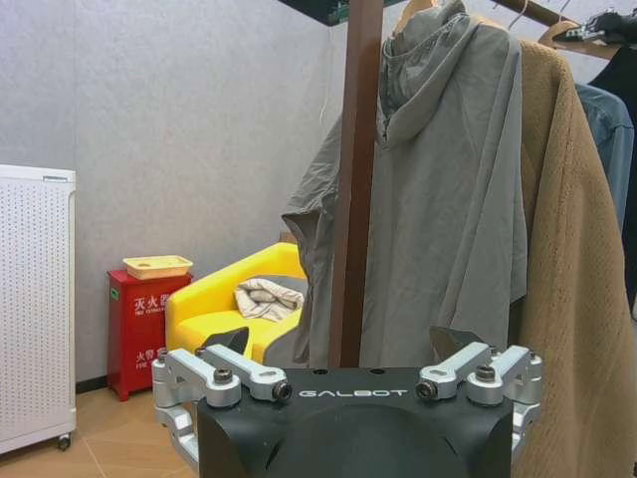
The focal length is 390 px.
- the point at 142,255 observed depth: 2.02 m
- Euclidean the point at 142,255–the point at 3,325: 0.78 m
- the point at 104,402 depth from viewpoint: 1.77 m
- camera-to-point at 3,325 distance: 1.28 m
